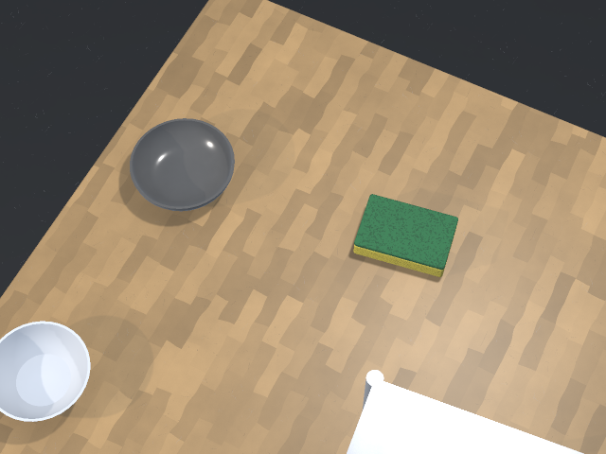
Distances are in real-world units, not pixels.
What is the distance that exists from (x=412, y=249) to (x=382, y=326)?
0.327 feet

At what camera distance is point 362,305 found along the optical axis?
1.310 metres

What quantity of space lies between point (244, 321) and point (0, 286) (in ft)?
3.735

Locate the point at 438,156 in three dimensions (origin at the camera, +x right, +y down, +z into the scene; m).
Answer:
(0.173, -0.090, 1.403)

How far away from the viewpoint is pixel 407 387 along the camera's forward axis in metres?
1.263

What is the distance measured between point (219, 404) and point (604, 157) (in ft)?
1.897

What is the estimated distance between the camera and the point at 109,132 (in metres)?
2.463

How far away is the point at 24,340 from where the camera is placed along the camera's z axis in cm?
127.3

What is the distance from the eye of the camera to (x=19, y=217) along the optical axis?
2368 mm

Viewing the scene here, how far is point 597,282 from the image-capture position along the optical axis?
1320mm

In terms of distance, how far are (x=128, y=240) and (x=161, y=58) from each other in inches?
50.20

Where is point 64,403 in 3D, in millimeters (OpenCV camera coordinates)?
(-269, 199, 1244)

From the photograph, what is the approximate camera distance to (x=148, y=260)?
134.1 centimetres

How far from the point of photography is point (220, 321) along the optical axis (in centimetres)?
130.3

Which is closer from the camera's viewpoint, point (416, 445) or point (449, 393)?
point (416, 445)

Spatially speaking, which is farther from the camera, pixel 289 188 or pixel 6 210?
pixel 6 210

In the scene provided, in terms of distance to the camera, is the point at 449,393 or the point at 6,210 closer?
the point at 449,393
